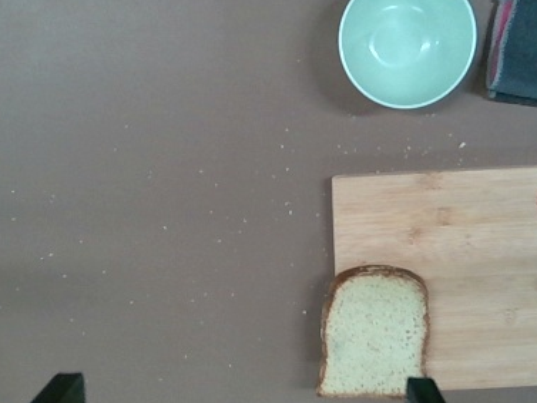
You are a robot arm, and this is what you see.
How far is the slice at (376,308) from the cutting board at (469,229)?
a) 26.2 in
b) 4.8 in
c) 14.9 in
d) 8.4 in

b

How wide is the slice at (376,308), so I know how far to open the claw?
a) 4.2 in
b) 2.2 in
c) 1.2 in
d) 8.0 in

a

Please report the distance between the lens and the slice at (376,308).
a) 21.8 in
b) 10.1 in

a

